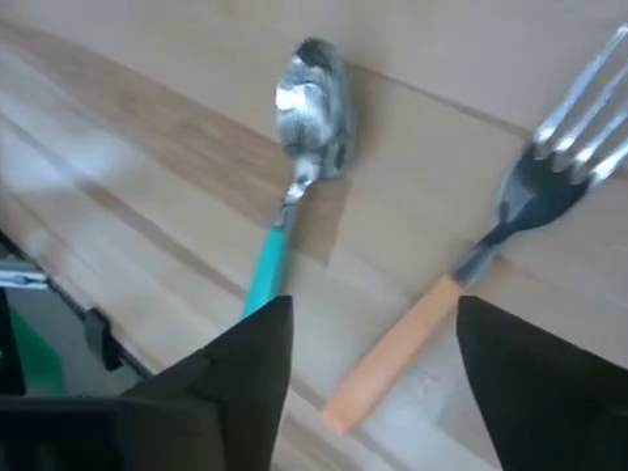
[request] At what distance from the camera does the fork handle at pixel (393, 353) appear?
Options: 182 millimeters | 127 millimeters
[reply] 182 millimeters
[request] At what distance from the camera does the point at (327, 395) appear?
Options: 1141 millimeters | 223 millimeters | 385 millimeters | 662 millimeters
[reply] 223 millimeters
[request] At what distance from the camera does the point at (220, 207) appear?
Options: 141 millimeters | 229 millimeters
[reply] 229 millimeters
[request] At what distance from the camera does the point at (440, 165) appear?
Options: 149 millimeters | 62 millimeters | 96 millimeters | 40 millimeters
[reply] 149 millimeters
